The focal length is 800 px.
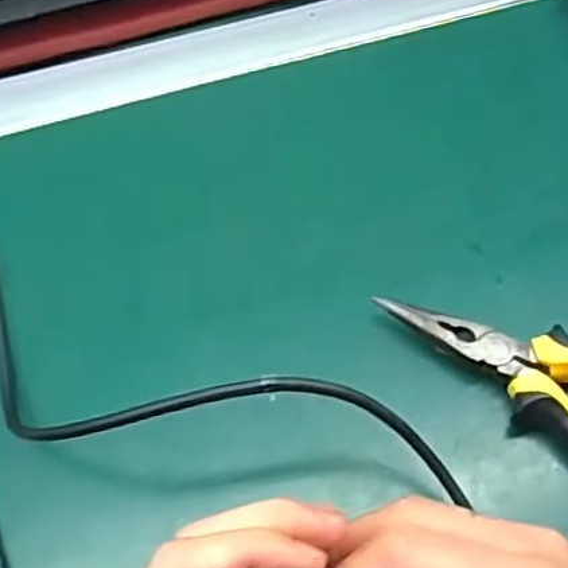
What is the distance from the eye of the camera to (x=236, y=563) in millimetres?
231

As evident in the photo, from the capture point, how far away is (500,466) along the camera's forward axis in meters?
0.32

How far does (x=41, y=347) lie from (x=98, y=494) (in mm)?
71

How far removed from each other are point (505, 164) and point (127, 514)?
0.783ft

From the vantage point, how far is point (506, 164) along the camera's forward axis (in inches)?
15.50

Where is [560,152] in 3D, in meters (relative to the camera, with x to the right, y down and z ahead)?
(0.144, -0.068, 0.395)

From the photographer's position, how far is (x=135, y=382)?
14.02 inches

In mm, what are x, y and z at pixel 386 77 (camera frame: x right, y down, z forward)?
(56, -112, 424)

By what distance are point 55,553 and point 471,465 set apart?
16.6 centimetres

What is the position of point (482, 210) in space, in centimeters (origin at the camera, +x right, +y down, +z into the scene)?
(9.8, -3.6, 38.2)

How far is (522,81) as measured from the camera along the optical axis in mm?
421

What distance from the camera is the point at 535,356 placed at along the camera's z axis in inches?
12.90

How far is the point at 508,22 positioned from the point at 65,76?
24.7 cm

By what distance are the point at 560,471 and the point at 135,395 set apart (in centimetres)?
18.1

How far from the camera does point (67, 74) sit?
0.45 m

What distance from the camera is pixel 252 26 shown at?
452 millimetres

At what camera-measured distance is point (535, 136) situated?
404 millimetres

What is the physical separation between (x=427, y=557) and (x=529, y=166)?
232 mm
